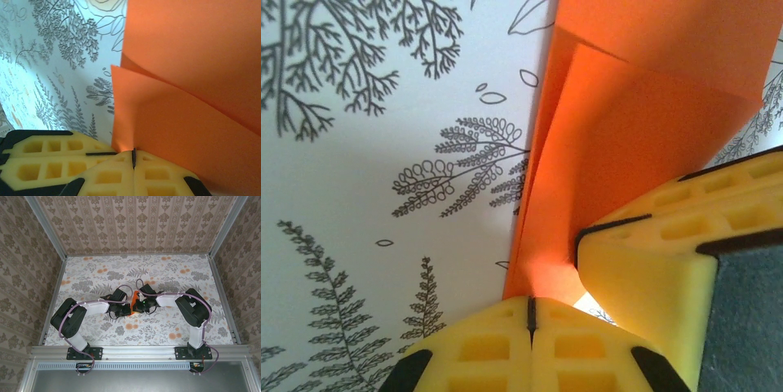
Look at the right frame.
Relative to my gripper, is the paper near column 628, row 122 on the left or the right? right
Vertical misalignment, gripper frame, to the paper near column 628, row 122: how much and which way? up by 2.0 in
